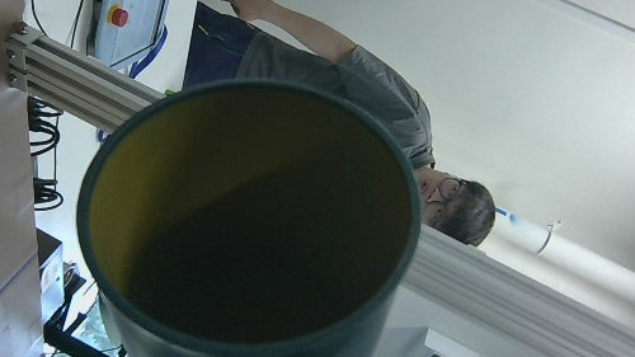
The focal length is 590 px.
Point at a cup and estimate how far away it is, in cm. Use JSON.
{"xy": [249, 208], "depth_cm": 18.0}
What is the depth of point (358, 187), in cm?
15.6
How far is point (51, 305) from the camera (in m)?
1.19
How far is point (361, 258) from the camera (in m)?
0.16
